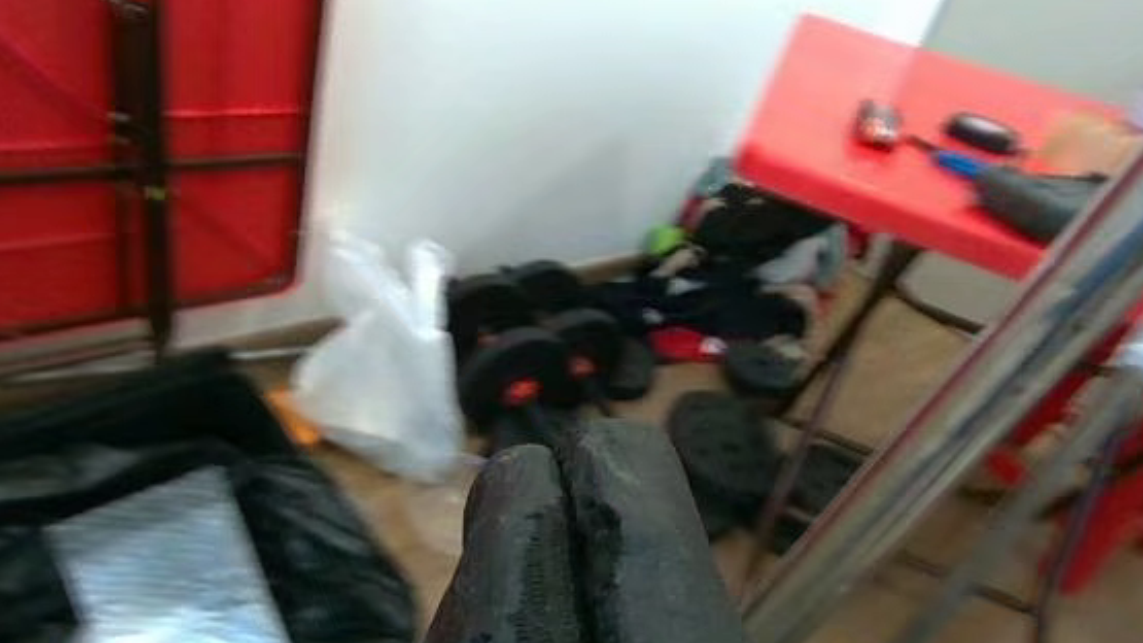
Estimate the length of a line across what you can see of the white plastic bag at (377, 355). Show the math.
True span ≈ 31.0 cm
Edge pixels: (377, 248), (377, 464)
Apparent span = 464 − 248 = 216 px
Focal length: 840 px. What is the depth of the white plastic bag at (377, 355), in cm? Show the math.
Depth = focal length × true span ÷ apparent span = 840 × 31.0 ÷ 216 = 120.6 cm
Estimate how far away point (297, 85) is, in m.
1.04
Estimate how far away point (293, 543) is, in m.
0.83
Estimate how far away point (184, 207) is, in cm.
103.3
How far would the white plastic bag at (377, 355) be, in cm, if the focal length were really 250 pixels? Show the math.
Depth = focal length × true span ÷ apparent span = 250 × 31.0 ÷ 216 = 35.9 cm
